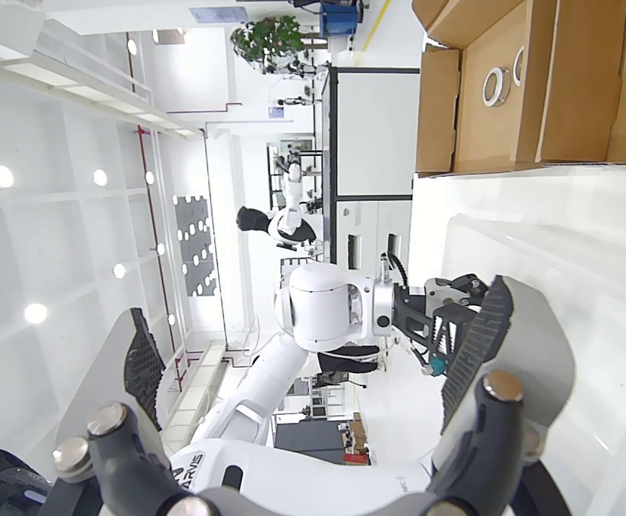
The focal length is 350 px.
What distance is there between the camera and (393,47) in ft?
10.16

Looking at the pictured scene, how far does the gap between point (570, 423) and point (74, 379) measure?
5661mm

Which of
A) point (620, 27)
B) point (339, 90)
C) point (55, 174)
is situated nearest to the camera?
point (620, 27)

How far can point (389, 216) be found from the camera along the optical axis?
3.609ft

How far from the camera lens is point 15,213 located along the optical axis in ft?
12.91

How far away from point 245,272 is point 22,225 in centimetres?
350.8

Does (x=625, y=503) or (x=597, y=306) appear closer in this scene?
(x=625, y=503)

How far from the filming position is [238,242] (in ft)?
22.03

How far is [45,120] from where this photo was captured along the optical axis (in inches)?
173.64

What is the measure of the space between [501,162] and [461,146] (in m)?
0.14

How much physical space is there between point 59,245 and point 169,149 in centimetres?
271.8

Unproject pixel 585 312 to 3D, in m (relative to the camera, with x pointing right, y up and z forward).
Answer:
(0.269, -0.054, 0.325)

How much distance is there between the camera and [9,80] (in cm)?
374.3

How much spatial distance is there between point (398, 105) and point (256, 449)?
0.96m

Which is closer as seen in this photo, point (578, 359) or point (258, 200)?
point (578, 359)

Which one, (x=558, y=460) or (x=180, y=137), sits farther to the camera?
(x=180, y=137)

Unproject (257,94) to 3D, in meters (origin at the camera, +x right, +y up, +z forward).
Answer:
(-1.014, 2.753, 6.195)

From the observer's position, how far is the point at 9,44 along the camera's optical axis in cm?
319.0

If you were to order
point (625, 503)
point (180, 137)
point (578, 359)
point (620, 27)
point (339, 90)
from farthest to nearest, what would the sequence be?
1. point (180, 137)
2. point (339, 90)
3. point (578, 359)
4. point (620, 27)
5. point (625, 503)

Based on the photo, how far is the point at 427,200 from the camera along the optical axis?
0.76 metres

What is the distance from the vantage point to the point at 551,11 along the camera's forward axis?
317 millimetres

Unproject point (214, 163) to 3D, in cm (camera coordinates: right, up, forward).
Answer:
(-183.7, 164.9, 640.8)

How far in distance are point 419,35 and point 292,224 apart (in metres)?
1.65
